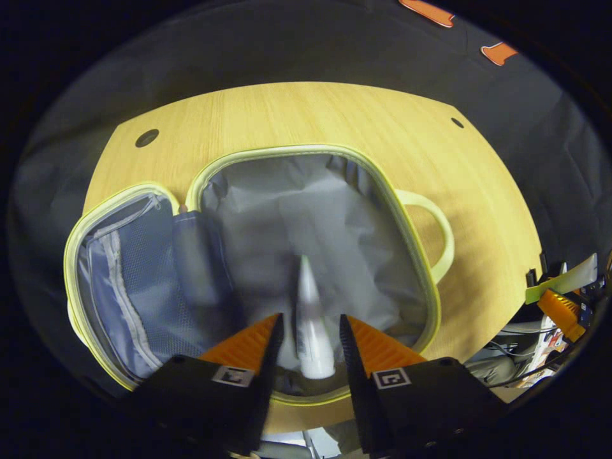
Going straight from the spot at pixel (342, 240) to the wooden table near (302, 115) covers 28.8 centimeters.
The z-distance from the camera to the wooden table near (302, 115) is 34.4 centimeters.
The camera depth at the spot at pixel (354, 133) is 34.5 centimeters.
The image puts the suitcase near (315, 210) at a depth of 27.7 centimeters.
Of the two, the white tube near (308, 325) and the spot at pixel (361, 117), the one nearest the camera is the white tube near (308, 325).
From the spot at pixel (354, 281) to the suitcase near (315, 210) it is 11.9 centimeters.
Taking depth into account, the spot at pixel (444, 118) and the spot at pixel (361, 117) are 35.1 centimeters apart.
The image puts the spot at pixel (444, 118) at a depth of 44.5 centimeters.
